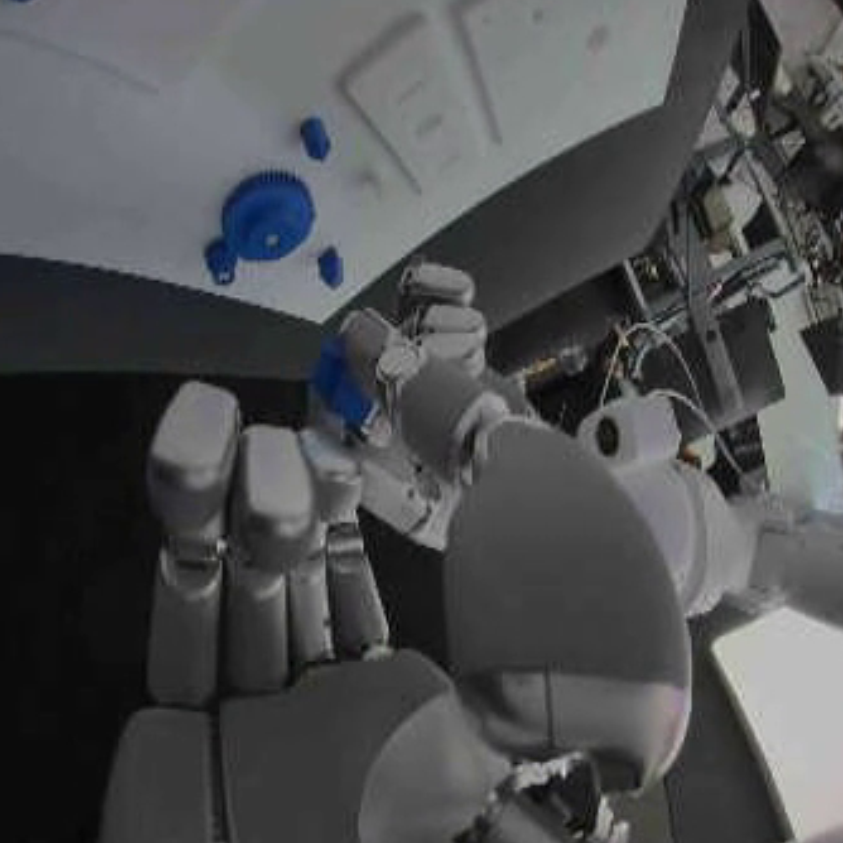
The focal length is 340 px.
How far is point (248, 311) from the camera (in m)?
0.293
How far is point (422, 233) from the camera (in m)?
0.287
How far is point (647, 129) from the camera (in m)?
0.212
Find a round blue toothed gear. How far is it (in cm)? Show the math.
Position in the image: (268, 218)
Edge pixels: (268, 172), (268, 261)
Apparent size = 261 − 172 = 89 px
Real size ≈ 4.8 cm
Depth = focal length × real size ÷ apparent size = 340 × 4.8 ÷ 89 = 18.3 cm
